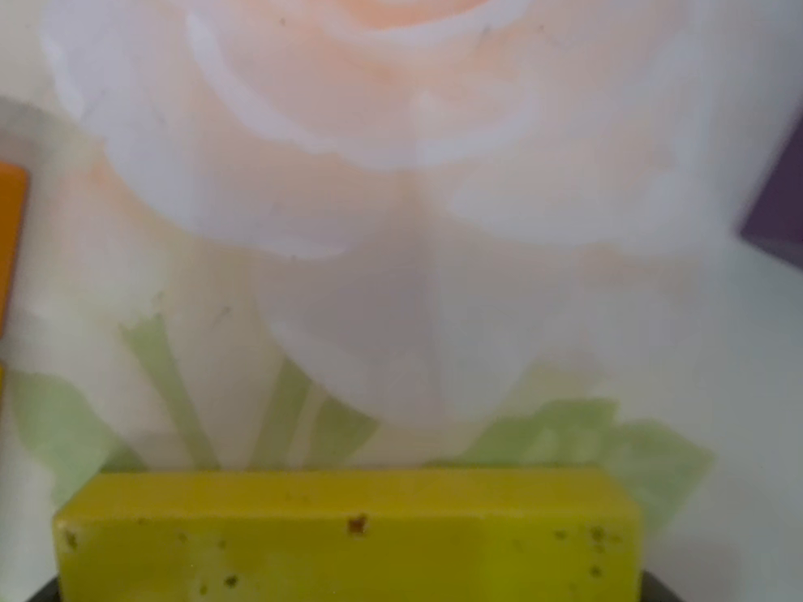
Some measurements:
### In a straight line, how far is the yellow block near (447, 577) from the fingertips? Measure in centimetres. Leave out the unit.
2.1

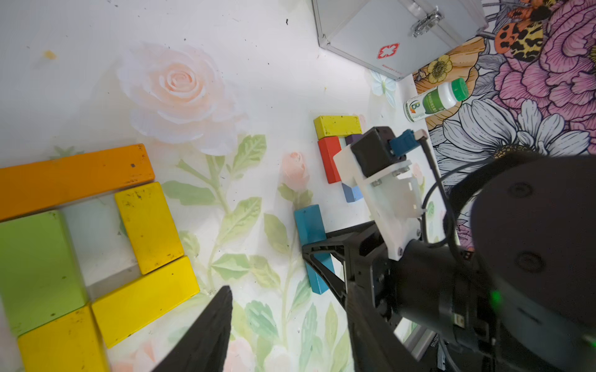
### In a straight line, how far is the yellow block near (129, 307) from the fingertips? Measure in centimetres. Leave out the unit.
12.6

